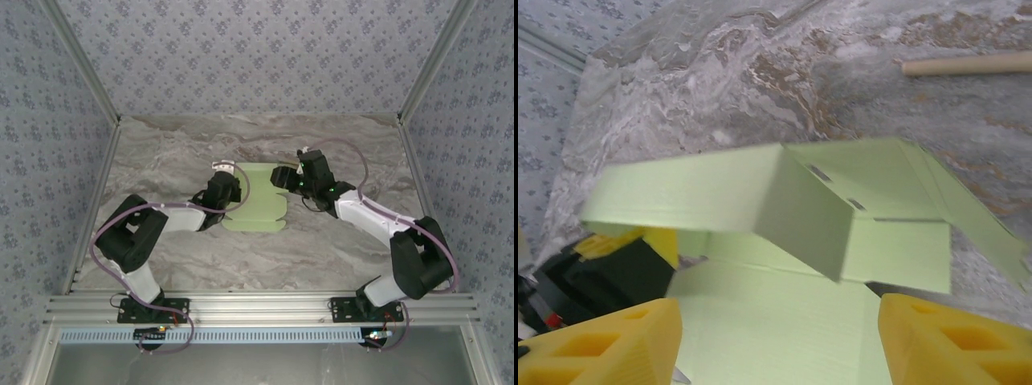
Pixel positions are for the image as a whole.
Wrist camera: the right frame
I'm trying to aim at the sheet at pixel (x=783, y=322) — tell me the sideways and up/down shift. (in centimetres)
0.4 centimeters right / 10.2 centimeters down
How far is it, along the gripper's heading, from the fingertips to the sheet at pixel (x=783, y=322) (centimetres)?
8.9 centimeters
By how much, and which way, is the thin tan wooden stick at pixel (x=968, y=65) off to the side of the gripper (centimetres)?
12.6 centimeters right
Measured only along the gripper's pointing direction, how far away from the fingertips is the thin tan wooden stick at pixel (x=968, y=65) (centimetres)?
15.1 centimeters
